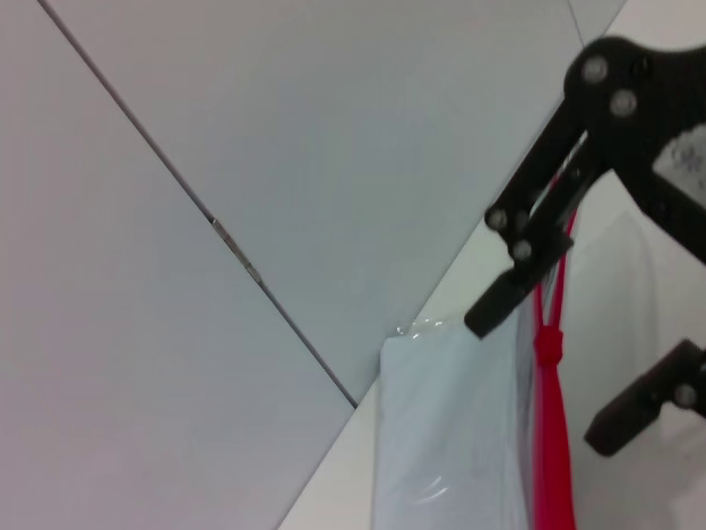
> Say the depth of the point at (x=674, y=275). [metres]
Around 0.419 metres
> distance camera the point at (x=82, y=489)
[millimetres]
Around 339 millimetres
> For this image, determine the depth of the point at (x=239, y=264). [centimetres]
Around 39.6 centimetres
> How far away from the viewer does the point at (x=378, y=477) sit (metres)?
Around 0.418 metres
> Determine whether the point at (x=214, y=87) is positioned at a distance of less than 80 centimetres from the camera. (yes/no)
Yes
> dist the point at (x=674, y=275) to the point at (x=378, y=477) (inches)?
Around 8.5 inches
